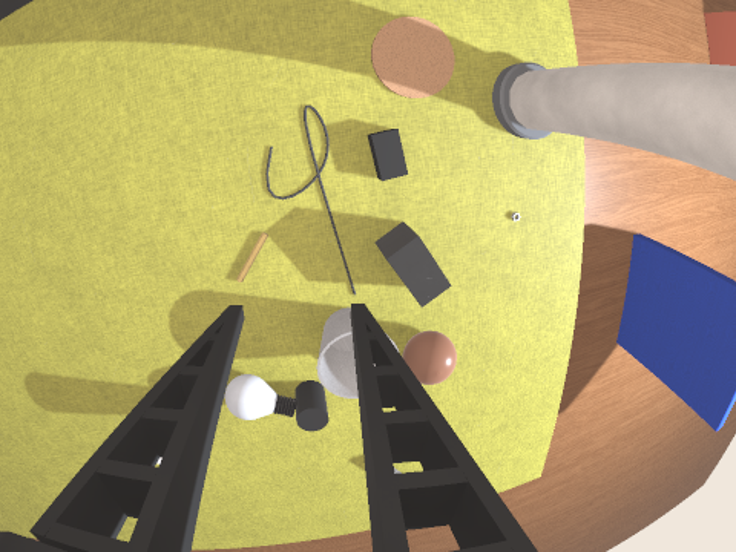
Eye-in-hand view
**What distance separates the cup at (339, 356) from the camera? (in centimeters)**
Looks like 46 cm.

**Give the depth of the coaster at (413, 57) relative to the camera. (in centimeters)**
The depth is 36 cm.

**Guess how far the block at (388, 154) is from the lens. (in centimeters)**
Maybe 37 cm.

